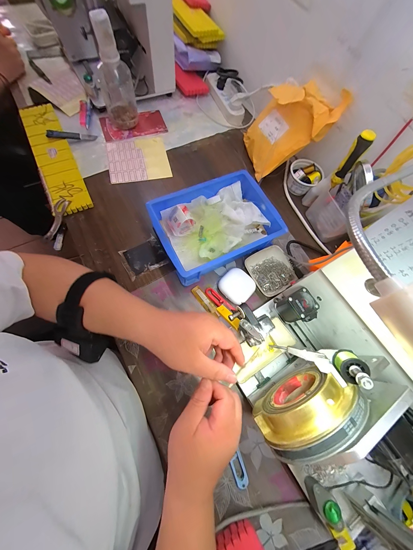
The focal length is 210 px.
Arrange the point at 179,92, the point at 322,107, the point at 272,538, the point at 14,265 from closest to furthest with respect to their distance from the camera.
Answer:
the point at 14,265 < the point at 272,538 < the point at 322,107 < the point at 179,92

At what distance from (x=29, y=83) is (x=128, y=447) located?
93.5 cm

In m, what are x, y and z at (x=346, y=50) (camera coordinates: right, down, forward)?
(0.264, -0.424, 0.399)

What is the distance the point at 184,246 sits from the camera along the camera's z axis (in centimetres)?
45.2

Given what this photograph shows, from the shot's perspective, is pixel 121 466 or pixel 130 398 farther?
pixel 130 398

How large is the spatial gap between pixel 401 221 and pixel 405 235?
1.1 centimetres

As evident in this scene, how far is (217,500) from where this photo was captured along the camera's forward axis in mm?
327

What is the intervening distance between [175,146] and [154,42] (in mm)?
207

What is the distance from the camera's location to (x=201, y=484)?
8.56 inches

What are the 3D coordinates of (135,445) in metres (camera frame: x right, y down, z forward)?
(-0.104, 0.251, 0.312)

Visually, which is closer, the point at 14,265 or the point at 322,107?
the point at 14,265

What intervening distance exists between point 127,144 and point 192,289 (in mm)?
443

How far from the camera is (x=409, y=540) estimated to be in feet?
0.797

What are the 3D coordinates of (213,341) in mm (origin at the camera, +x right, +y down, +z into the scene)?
(8, 78, 248)

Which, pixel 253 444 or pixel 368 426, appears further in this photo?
pixel 253 444

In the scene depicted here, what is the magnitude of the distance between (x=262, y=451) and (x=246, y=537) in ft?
0.330

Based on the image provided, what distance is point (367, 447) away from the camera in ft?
0.620

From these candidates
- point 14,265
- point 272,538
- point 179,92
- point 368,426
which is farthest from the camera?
point 179,92

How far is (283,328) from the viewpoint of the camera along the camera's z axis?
0.382 m

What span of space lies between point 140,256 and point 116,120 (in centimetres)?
40.1

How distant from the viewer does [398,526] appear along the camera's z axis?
0.258m

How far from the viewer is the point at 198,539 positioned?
0.682 feet

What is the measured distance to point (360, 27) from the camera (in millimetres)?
368
